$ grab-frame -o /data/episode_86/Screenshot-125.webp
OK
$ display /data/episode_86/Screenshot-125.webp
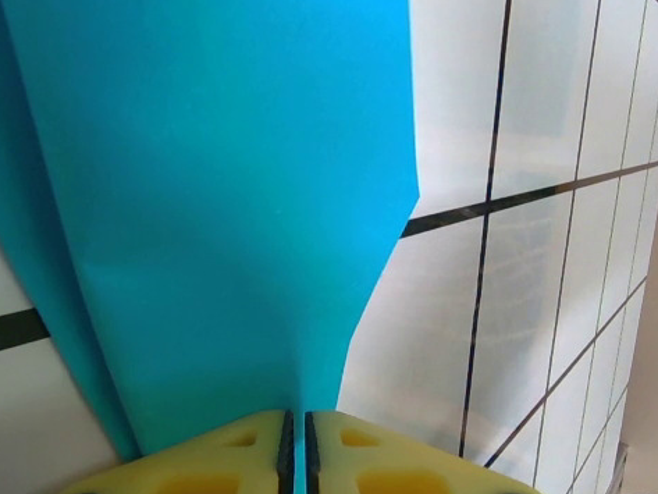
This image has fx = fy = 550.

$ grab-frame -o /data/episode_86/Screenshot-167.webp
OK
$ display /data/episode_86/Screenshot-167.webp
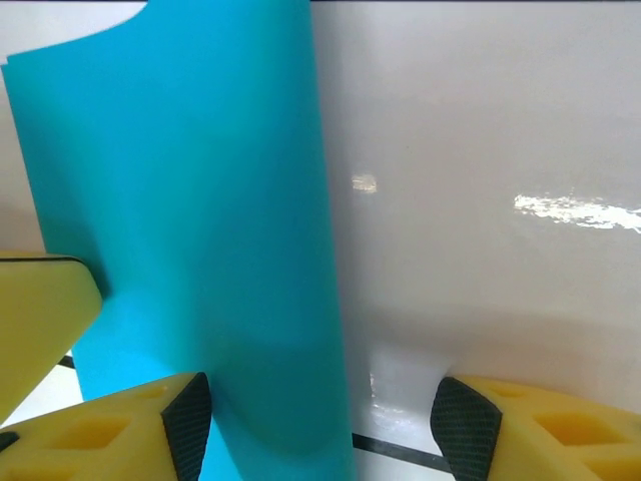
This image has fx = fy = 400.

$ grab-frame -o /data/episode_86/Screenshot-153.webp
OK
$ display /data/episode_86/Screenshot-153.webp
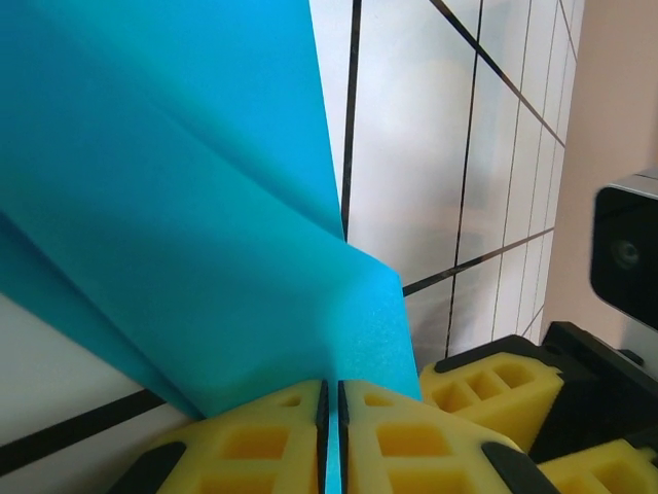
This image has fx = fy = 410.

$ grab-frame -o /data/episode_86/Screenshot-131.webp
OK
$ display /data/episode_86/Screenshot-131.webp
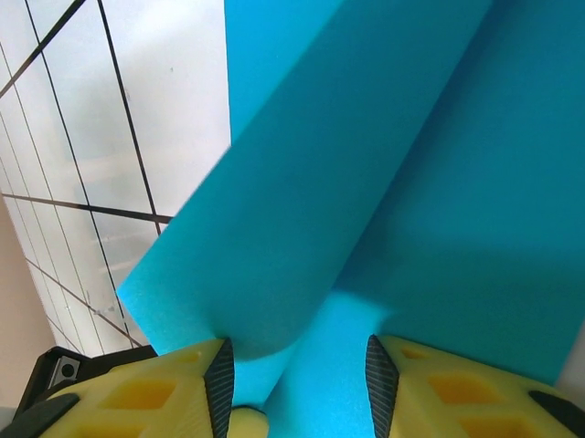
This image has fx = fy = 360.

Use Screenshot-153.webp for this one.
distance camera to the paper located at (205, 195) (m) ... 0.065
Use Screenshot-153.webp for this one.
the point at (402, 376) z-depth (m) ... 0.118
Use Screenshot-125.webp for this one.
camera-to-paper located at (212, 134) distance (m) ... 0.075
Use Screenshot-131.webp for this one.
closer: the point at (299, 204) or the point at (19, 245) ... point at (299, 204)
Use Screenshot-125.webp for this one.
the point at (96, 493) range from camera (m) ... 0.064
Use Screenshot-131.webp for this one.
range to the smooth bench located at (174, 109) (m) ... 0.132
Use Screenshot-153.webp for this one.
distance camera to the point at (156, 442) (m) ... 0.065
